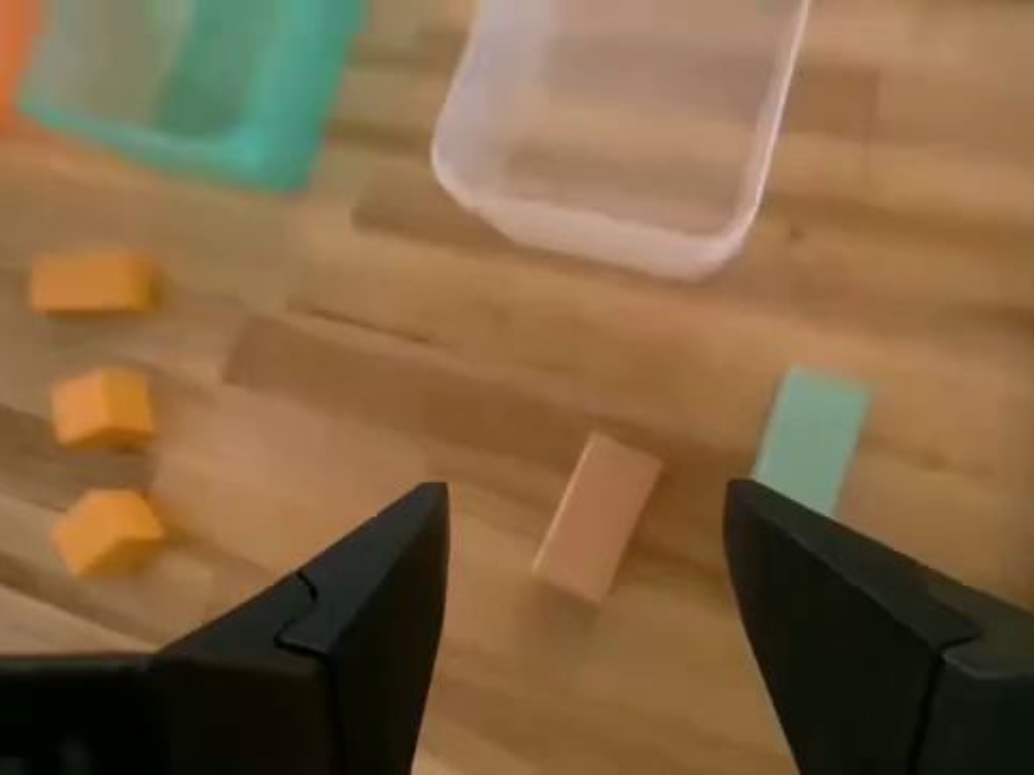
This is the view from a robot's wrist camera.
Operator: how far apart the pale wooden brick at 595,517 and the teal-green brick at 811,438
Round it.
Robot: 3 inches
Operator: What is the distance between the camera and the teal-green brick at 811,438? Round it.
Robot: 10 inches
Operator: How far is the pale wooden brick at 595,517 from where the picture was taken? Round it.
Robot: 11 inches
